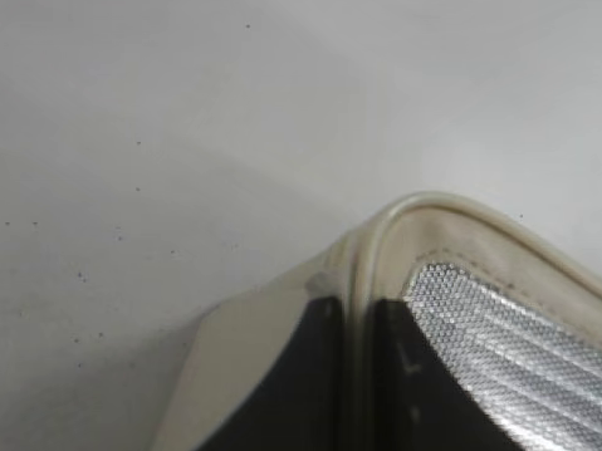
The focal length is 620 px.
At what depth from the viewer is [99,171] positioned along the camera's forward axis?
0.804 ft

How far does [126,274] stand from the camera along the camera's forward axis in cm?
23.9

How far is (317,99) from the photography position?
0.280 metres

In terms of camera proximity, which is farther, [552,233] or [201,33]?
[552,233]

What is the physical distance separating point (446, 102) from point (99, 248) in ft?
0.570

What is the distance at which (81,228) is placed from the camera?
0.783 ft

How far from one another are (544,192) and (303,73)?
136 millimetres

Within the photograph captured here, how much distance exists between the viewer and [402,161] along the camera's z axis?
0.286 m

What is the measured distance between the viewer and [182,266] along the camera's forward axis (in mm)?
246

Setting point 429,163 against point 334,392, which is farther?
point 429,163

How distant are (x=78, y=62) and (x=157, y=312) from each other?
0.344 ft

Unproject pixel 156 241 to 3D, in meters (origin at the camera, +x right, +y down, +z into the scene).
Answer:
(-0.056, 0.006, 0.245)

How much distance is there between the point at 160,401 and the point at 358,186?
119 mm

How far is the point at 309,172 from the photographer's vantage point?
0.271 meters

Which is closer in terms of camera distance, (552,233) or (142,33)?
(142,33)

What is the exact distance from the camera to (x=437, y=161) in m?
0.291

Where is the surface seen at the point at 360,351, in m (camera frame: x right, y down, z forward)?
(0.010, 0.022, 0.110)

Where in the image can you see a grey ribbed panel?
(568,392)
